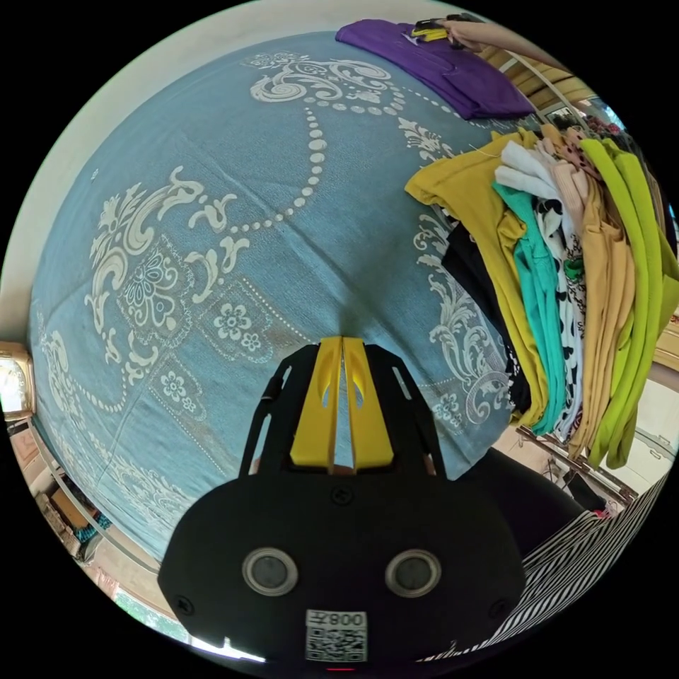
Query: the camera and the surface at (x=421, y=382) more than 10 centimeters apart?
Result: Yes.
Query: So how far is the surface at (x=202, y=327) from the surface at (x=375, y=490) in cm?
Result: 20.9 centimeters.
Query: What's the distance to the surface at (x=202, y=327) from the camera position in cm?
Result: 17.6 centimeters.
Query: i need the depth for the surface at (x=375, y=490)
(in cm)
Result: 4.8 centimeters.
